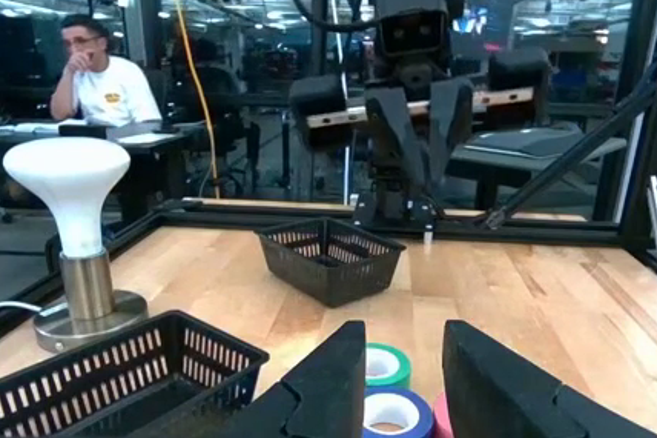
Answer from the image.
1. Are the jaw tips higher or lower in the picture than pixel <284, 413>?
Higher
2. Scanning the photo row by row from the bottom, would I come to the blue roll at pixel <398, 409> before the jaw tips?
Yes
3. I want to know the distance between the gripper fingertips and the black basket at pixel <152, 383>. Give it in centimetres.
Approximately 33.7 centimetres
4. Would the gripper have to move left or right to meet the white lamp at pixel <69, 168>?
Left
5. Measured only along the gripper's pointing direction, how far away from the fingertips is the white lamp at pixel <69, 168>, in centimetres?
Approximately 30.0 centimetres
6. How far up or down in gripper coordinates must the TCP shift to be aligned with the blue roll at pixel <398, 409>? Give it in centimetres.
16.6 centimetres down
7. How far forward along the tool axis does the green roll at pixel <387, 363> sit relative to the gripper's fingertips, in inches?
Approximately 9.8 inches
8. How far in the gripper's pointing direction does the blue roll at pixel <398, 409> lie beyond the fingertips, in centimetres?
Approximately 19.7 centimetres
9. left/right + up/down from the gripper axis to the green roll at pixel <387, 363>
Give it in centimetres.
1.4 centimetres to the right and 16.0 centimetres down
